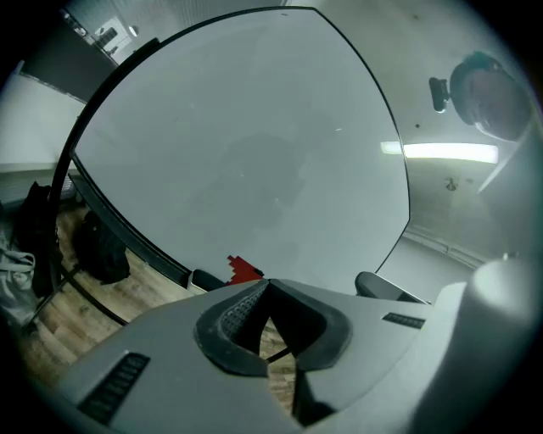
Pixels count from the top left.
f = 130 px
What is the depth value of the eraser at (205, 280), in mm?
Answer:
Looks like 240 millimetres.
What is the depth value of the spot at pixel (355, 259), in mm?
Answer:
Looks like 421 millimetres.
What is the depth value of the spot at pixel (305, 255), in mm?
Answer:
Looks like 327 millimetres.
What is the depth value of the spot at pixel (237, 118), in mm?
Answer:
Looks like 190 millimetres.
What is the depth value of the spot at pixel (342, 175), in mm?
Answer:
Looks like 291 millimetres.
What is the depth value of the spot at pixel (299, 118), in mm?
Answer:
Looks like 221 millimetres.
